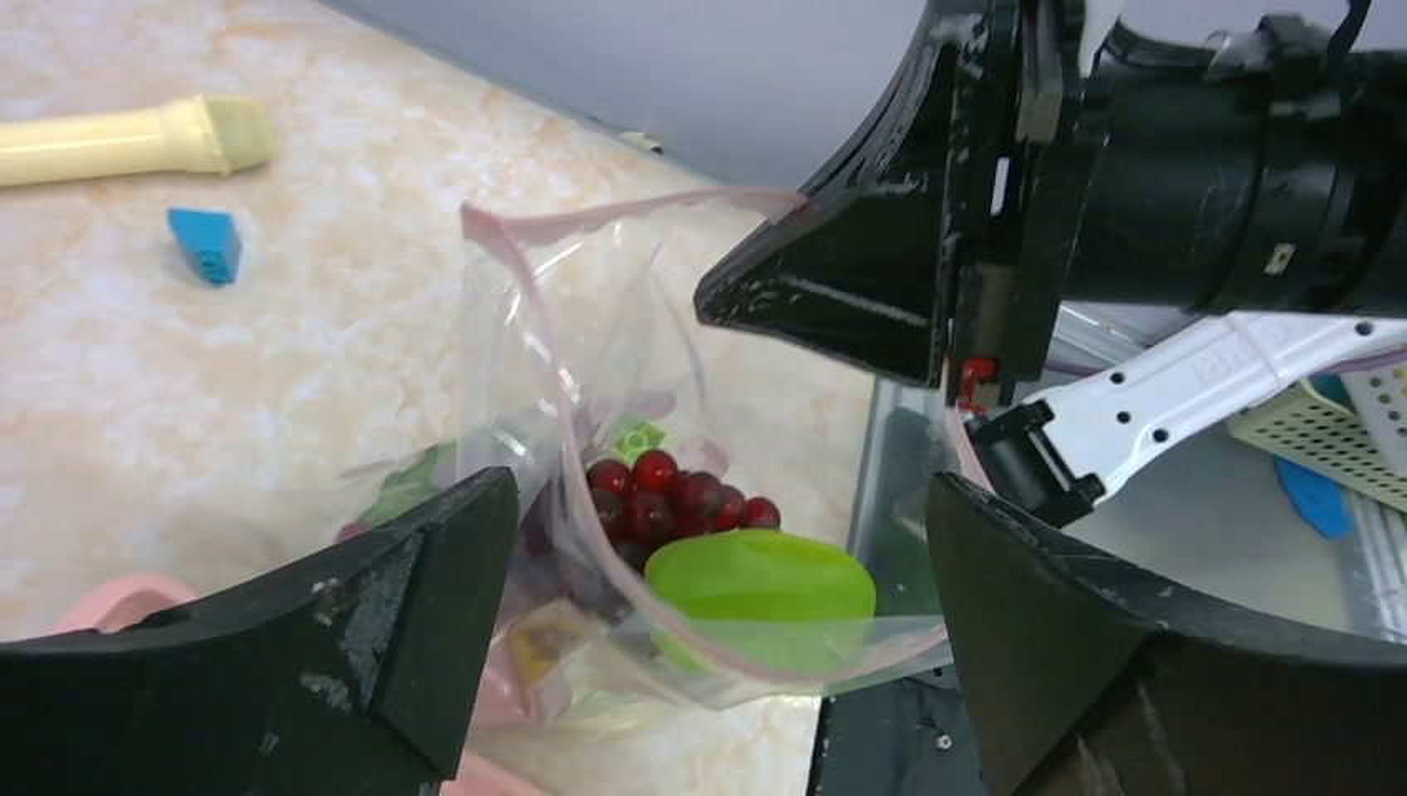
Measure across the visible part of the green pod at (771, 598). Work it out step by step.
True span ≈ 8.1 cm
Endpoints: (646, 564), (870, 625)
Apparent span = √((870 - 646)² + (625 - 564)²) = 232 px
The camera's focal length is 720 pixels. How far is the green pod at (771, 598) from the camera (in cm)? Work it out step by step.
Depth = focal length · true span / apparent span = 720 · 8.1 / 232 = 25.1 cm
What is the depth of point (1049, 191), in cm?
14.1
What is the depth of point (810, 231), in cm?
19.3
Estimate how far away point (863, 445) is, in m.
0.538
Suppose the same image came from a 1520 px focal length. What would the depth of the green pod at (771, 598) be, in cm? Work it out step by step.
Depth = focal length · true span / apparent span = 1520 · 8.1 / 232 = 53.1 cm
